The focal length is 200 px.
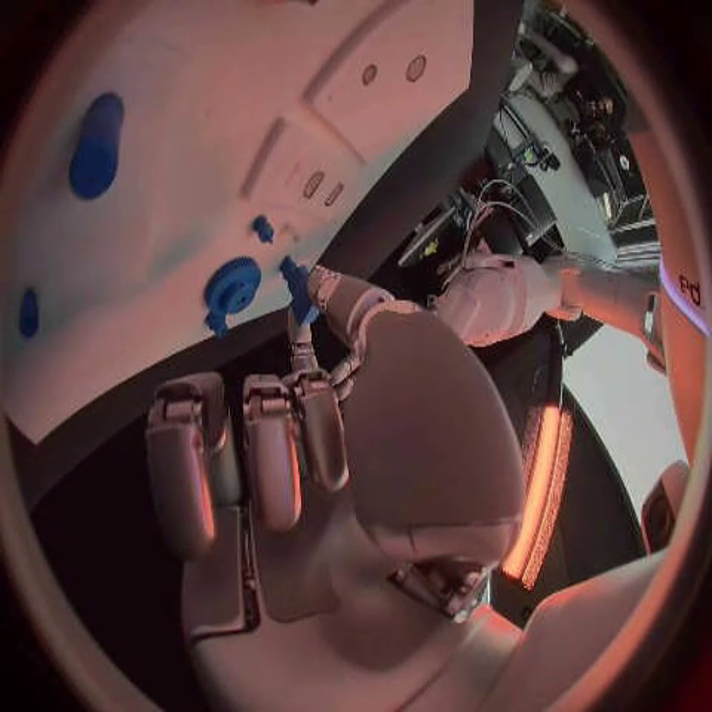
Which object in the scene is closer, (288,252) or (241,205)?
(241,205)

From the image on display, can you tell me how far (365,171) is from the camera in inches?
7.15

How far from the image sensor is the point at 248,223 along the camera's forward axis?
0.455 ft

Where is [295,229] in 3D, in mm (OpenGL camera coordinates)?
(-59, 109, -194)

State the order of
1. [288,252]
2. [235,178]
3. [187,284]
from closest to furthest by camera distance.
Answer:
[235,178] → [187,284] → [288,252]

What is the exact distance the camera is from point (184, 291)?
13.2 centimetres

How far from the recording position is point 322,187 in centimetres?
15.9

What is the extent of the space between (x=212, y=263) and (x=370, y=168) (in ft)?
0.58

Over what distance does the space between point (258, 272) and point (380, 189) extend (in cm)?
18.7

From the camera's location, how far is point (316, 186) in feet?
0.50

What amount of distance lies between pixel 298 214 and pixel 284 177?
0.189ft

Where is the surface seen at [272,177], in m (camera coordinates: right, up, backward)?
(-0.055, 0.100, -0.113)

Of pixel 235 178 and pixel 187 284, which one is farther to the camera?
pixel 187 284

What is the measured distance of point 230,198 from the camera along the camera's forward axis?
106 millimetres

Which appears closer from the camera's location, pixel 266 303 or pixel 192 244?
pixel 192 244

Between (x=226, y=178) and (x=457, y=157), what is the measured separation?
1.336ft

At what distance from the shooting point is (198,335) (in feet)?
0.65

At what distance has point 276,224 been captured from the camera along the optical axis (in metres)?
0.17

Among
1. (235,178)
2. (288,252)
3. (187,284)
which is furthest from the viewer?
(288,252)

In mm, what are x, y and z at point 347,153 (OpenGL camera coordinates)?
(-3, 143, -143)

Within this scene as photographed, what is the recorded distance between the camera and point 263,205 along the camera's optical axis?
13.4 cm

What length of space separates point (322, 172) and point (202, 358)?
26.3cm

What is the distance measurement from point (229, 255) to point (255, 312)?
13.6cm
